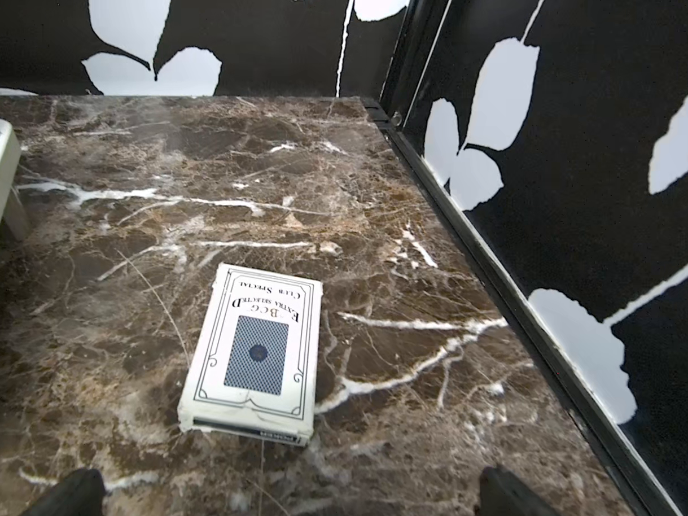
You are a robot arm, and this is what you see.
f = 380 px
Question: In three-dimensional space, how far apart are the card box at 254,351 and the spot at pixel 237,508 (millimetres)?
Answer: Around 68 millimetres.

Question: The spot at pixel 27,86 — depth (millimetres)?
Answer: Around 354 millimetres.

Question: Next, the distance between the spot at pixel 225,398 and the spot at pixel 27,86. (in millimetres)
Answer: Around 402 millimetres.

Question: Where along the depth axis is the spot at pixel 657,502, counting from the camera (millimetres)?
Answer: Around 272 millimetres.

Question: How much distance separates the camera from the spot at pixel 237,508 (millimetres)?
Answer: Around 166 millimetres.

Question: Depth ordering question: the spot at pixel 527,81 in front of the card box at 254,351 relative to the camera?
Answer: No.

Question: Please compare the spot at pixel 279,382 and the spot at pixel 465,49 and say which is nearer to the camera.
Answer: The spot at pixel 279,382.

